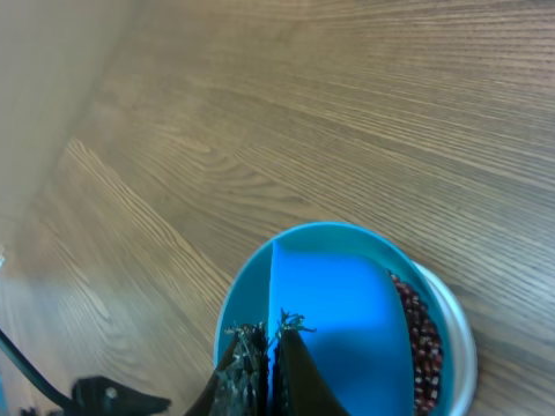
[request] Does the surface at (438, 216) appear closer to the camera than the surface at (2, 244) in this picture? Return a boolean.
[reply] true
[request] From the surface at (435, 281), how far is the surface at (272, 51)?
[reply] approx. 0.379 meters
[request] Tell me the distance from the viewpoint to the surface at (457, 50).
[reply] approx. 0.356 meters
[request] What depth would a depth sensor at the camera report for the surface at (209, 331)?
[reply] approx. 0.423 meters
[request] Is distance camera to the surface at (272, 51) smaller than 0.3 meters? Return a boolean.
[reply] false
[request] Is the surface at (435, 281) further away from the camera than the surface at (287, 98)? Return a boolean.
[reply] false
